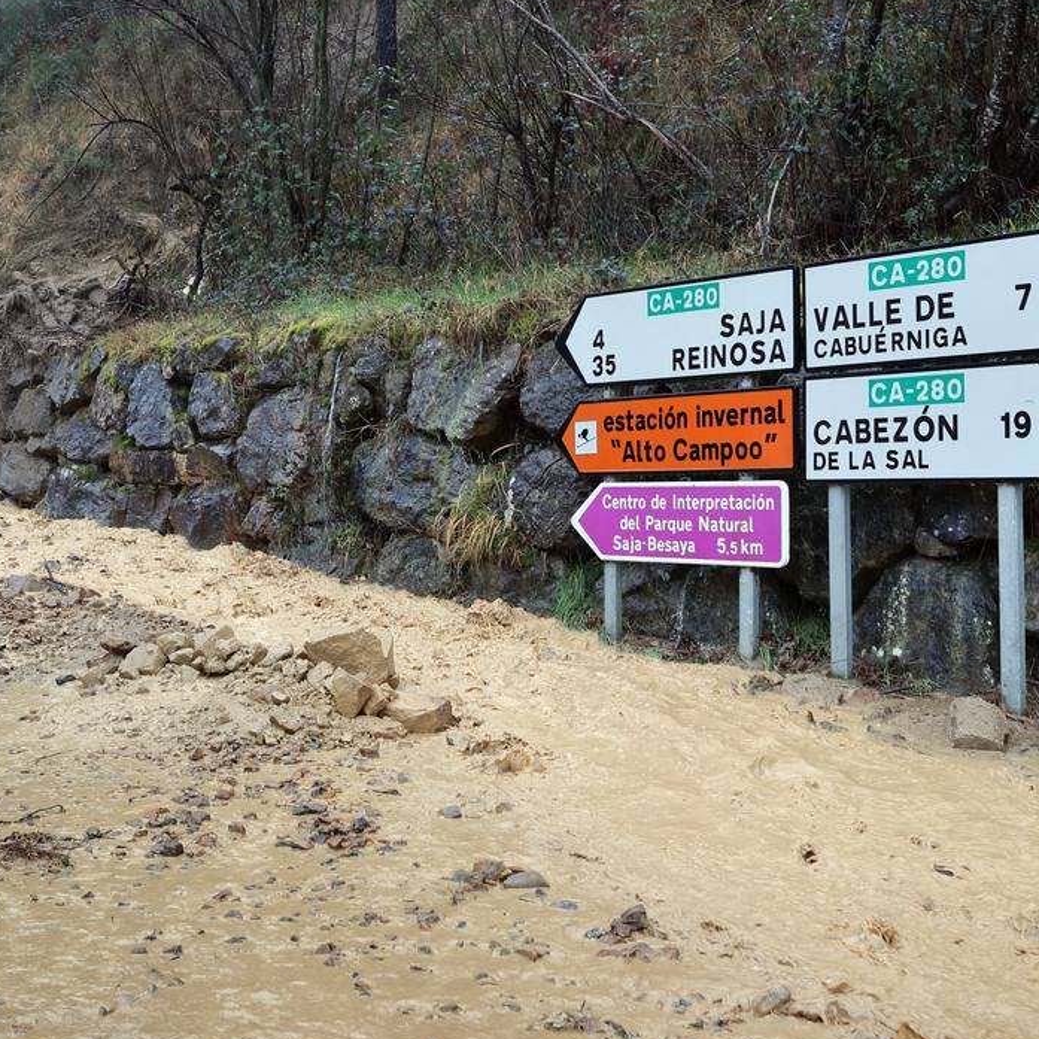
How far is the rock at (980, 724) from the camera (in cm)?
514.1
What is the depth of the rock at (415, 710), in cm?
571.9
